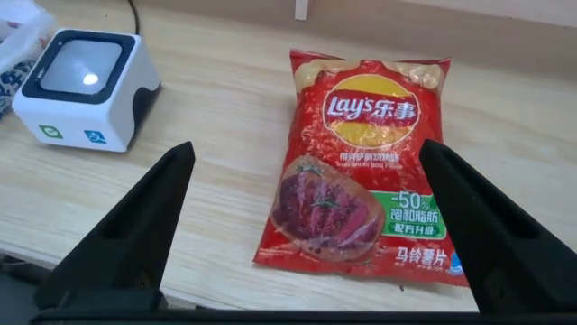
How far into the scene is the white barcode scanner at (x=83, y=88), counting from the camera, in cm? about 29.4cm
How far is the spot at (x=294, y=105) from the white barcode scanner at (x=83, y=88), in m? about 0.228m
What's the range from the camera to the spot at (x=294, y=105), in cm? about 37.5cm
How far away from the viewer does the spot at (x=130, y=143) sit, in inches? about 13.2in
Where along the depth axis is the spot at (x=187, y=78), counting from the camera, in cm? about 39.3cm
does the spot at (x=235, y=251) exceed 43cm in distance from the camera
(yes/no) no
